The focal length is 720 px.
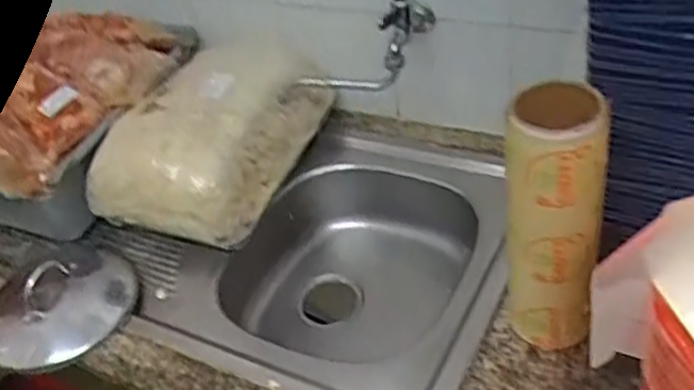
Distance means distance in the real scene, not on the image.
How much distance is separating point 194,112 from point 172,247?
0.197 meters

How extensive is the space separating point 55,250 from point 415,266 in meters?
0.548

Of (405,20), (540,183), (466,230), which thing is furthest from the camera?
(466,230)

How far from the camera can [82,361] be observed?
0.923 m

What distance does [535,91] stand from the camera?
648 millimetres

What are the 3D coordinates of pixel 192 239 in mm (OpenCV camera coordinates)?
(-217, 62, 1002)

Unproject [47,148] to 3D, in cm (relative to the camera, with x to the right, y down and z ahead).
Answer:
(-42.4, -6.5, 101.1)

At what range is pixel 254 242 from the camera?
3.678ft

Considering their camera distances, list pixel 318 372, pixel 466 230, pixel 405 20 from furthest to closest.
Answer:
pixel 466 230
pixel 405 20
pixel 318 372

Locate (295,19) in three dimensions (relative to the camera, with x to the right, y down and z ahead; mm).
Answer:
(-80, -271, 1107)

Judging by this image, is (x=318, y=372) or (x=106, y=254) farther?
(x=106, y=254)

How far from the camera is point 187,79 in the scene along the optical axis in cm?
105.2

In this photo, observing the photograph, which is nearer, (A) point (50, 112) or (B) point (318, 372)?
(B) point (318, 372)

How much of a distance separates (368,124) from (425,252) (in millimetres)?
222

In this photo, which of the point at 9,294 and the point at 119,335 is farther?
the point at 9,294

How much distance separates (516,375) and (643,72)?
368 mm

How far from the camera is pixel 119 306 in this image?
1005mm

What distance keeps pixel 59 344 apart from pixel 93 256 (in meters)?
0.151

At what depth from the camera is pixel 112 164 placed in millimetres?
978

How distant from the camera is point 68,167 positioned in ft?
3.309

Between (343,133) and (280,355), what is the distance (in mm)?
398

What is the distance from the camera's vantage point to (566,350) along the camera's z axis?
2.757 feet

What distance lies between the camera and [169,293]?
98.0cm
